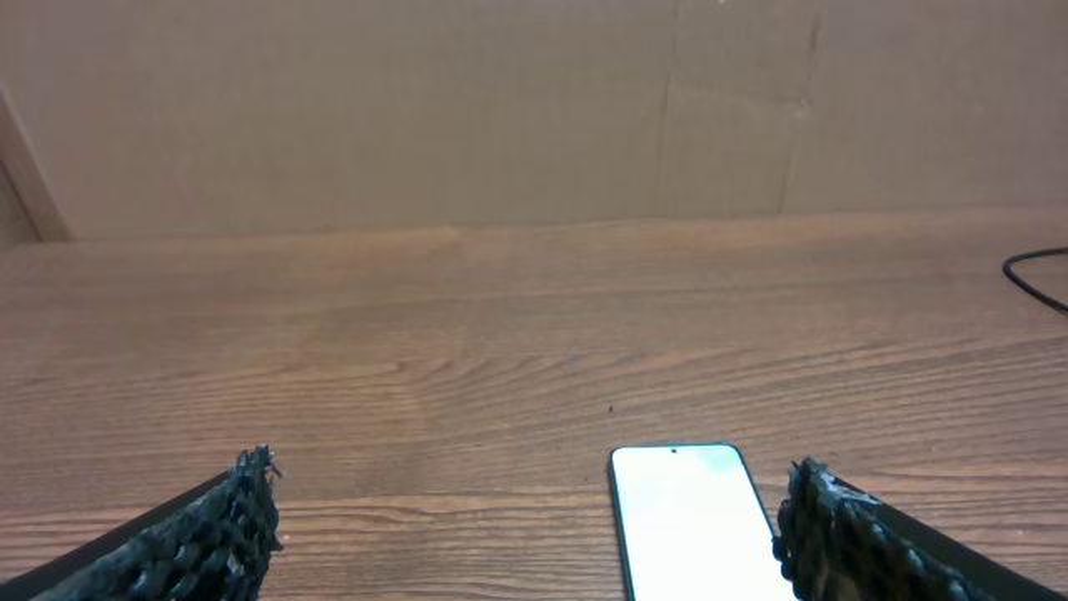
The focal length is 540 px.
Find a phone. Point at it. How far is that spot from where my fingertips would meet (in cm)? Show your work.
Where the fingertips would meet: at (529, 493), depth ≈ 9.5 cm
Phone: at (695, 528), depth ≈ 26.8 cm
Ahead = object depth - fingertip depth = 26.8 - 9.5 = 17.3 cm
Right of the fingertips ≈ 8.0 cm
Down from the fingertips ≈ 7.9 cm
Distance = √(ahead² + right² + down²) = √(17.3² + 8.0² + 7.9²) = 20.6 cm
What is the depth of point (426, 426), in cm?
34.7
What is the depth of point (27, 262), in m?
0.58
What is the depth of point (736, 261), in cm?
52.5
